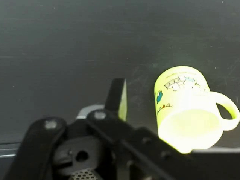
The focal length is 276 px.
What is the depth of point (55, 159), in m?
0.097
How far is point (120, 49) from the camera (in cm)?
40.1
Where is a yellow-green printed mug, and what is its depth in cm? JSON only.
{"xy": [184, 106], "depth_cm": 34.1}
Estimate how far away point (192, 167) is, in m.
0.077
